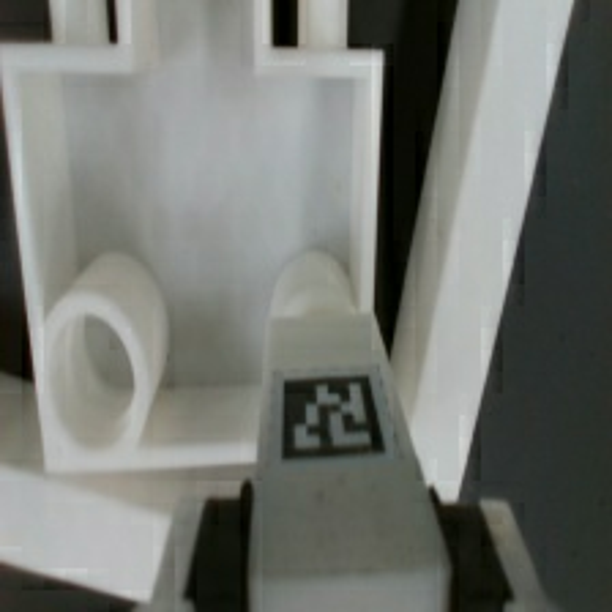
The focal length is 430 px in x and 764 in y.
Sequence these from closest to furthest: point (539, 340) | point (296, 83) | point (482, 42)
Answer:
point (482, 42), point (296, 83), point (539, 340)

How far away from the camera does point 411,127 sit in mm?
148

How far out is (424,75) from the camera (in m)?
0.14

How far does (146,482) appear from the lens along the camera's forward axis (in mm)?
138

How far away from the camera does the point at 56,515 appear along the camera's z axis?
133 millimetres

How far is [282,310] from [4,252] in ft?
0.32

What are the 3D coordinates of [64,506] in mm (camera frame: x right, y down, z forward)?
(-75, 35, 133)

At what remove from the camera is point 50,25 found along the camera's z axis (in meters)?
0.14

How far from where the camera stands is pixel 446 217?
131 millimetres

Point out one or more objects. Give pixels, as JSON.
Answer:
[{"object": "tagged white post", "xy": [334, 411]}]

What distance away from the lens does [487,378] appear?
168 millimetres

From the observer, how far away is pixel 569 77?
0.15m

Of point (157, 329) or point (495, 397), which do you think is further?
point (495, 397)

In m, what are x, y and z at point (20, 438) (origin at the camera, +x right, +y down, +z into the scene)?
(-0.092, 0.024, 0.137)

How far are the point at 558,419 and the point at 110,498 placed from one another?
166 millimetres

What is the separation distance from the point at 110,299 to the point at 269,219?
5.3 centimetres

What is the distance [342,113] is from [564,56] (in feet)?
0.25

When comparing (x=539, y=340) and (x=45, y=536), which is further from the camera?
(x=539, y=340)
